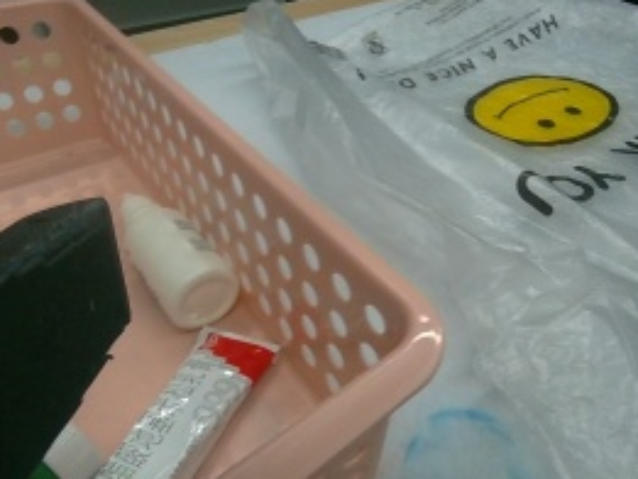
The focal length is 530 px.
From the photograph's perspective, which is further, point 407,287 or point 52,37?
point 52,37

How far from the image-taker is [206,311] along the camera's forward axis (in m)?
0.22

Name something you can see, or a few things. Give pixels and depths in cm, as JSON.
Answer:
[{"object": "small white bottle", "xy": [174, 267], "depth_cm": 21.3}, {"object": "red-and-white tube", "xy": [174, 433], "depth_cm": 17.7}]

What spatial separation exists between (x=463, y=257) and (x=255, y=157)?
0.416 ft

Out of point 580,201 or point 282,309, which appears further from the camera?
point 580,201

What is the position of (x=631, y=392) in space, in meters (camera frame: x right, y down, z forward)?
(0.124, 0.061, 0.199)

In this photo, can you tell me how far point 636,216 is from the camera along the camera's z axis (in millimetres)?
275

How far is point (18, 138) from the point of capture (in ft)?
1.01

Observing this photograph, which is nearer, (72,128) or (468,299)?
(468,299)

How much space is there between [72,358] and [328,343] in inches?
4.23

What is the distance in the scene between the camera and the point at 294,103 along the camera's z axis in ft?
1.21

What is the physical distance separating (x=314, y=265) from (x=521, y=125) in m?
0.24

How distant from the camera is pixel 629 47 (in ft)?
1.40

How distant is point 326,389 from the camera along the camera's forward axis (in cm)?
18.7

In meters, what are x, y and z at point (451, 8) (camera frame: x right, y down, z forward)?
(0.112, -0.196, 0.445)

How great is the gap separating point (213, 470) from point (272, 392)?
0.113ft

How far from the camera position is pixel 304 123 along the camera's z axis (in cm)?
35.0

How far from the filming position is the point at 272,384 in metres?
0.20
